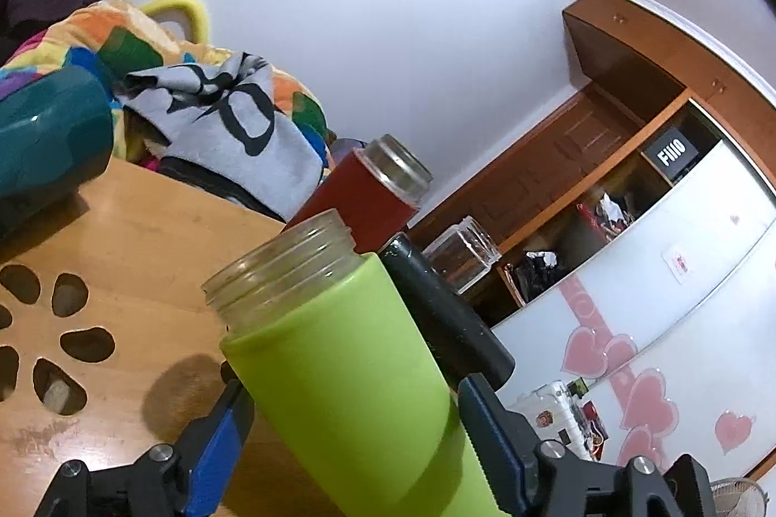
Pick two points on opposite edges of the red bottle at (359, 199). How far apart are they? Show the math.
Real span ~ 5.7 cm
Opposite edges: (330, 174), (396, 232)
Span in the image = sqrt((396 - 330)**2 + (232 - 174)**2) = 88 px
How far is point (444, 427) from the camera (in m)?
0.11
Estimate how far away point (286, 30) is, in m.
1.25
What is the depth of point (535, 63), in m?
1.72
